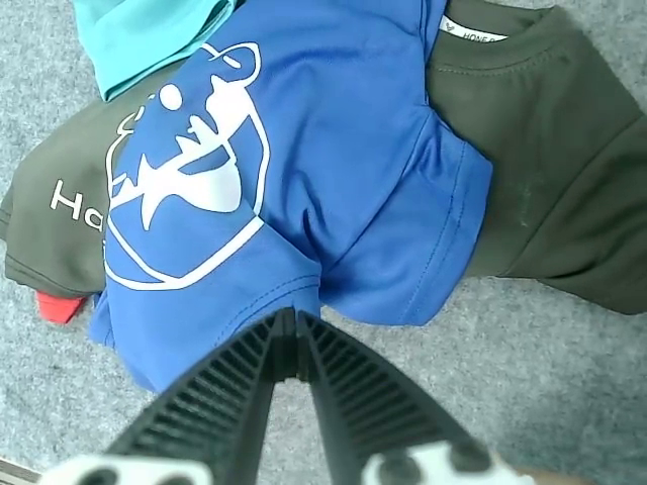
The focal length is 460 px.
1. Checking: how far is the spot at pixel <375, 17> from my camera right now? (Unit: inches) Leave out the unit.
9.1
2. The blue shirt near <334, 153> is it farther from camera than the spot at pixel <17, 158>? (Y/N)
N.
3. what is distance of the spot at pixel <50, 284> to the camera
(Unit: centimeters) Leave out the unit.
29.0
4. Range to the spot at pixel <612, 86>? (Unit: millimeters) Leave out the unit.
235
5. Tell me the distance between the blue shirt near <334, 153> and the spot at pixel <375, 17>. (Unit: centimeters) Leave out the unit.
7.1
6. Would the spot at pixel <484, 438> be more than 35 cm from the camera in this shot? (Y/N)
N.
